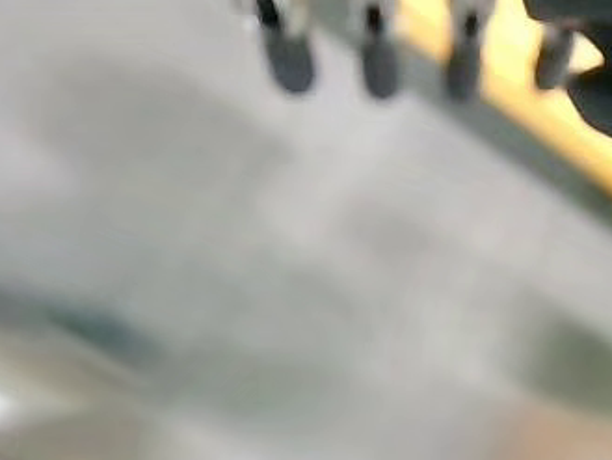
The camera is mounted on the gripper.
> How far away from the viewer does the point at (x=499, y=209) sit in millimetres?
671
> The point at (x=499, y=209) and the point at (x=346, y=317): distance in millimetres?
238
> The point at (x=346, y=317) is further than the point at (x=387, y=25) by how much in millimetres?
443
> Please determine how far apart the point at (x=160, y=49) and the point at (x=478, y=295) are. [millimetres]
438
